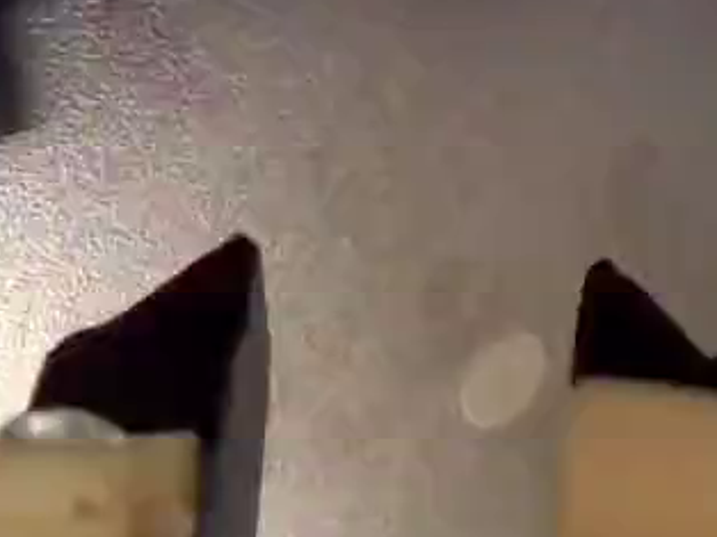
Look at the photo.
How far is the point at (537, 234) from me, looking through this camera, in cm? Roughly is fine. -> About 23 centimetres from the camera.
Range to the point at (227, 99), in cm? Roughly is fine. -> I'd estimate 19 centimetres.
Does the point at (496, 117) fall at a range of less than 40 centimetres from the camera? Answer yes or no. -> yes
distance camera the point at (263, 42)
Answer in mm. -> 192 millimetres from the camera.
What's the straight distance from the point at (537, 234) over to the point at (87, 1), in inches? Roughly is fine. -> That's roughly 4 inches.
